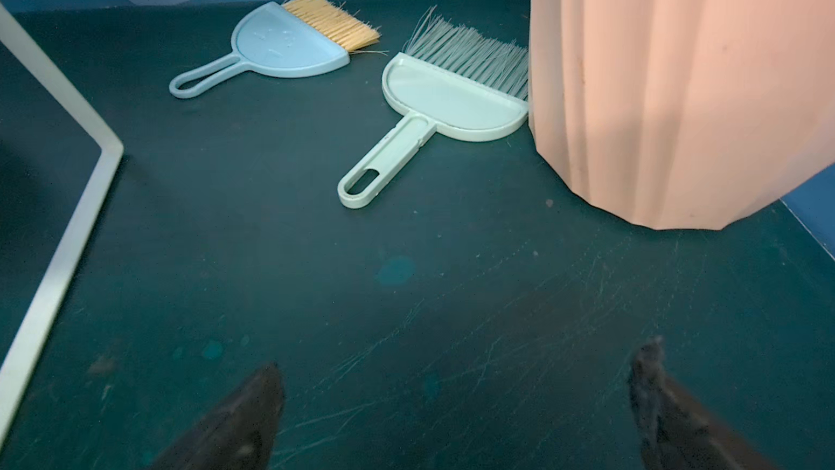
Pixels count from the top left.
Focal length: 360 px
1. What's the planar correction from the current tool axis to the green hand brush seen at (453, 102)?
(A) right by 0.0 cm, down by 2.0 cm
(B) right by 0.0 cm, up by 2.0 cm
B
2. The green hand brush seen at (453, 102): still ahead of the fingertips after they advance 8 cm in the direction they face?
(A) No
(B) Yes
B
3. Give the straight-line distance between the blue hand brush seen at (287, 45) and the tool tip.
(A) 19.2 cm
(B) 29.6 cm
B
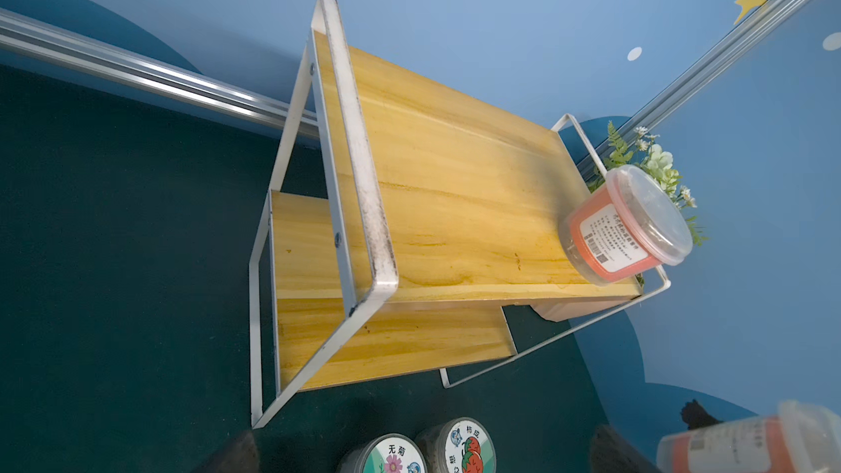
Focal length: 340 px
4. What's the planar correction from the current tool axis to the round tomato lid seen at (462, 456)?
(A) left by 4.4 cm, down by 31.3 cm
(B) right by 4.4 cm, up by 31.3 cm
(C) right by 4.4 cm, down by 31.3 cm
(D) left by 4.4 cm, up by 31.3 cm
C
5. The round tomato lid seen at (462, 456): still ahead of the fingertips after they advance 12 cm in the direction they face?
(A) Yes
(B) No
A
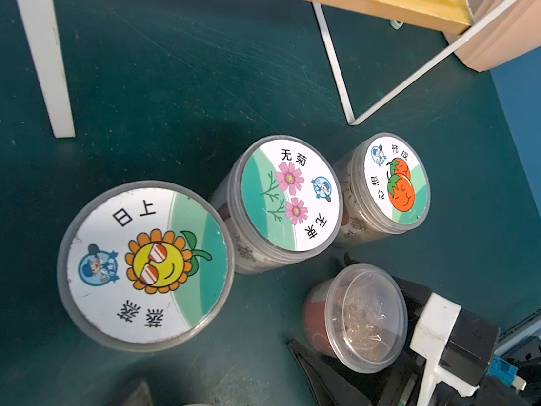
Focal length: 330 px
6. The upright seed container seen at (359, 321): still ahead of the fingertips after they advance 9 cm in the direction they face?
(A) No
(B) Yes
B
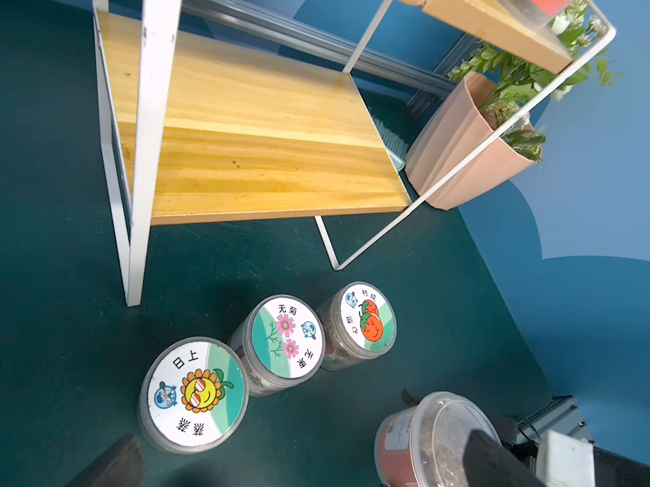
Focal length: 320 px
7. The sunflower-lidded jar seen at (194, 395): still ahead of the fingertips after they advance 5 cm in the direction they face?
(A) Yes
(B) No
A
